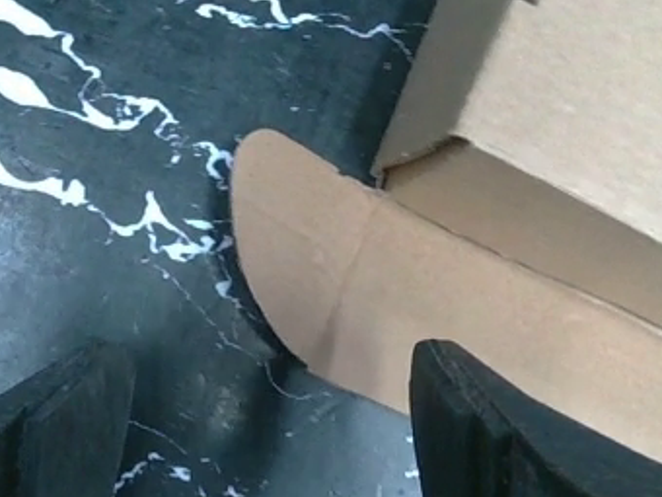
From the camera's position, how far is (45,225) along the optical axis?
0.172 meters

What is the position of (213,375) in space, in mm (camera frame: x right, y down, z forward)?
(-28, 30, 180)

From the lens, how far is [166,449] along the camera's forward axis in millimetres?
176

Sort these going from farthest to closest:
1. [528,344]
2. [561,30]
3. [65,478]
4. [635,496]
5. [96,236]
[528,344]
[96,236]
[561,30]
[65,478]
[635,496]

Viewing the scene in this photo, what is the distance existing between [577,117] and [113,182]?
0.102 m

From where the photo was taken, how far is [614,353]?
20.6 cm

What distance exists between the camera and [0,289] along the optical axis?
0.554 feet

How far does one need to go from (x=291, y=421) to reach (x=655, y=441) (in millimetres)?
101

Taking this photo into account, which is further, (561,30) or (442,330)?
(442,330)

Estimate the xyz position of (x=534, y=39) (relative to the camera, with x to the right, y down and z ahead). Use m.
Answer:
(0.038, -0.039, 0.147)

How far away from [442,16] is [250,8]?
0.047m

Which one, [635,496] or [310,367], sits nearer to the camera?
[635,496]

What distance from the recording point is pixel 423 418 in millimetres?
146

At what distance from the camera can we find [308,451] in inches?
7.26

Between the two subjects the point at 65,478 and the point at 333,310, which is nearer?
the point at 65,478

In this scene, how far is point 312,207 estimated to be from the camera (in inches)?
7.23

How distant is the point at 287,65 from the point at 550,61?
6.8 centimetres

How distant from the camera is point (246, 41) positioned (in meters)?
0.187

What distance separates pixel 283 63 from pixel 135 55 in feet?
0.117

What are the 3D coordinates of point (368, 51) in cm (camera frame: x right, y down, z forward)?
(0.9, -4.9, 19.5)

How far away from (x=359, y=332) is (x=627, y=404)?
3.08 inches

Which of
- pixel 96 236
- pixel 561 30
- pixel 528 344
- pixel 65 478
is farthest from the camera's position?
pixel 528 344

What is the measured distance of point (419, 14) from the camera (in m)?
0.199
